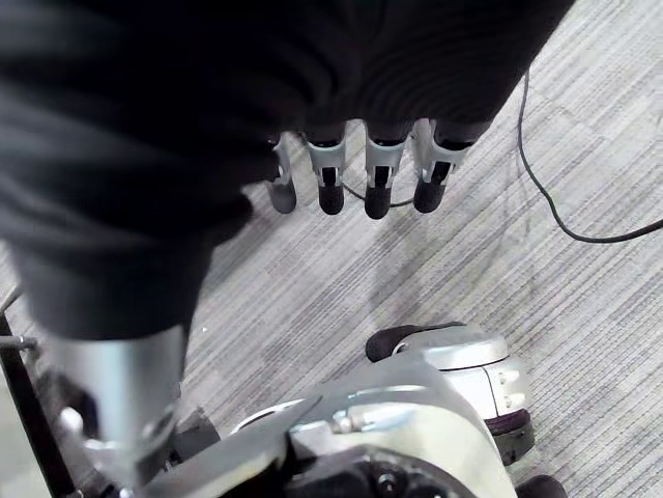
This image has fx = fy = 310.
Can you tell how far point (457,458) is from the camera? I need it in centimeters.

14.9 cm

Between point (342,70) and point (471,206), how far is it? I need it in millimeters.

575 mm

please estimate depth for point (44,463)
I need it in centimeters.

68.6 cm

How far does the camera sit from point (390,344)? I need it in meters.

0.524 m

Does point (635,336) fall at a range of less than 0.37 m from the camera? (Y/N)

N

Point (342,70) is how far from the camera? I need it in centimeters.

7.1 cm

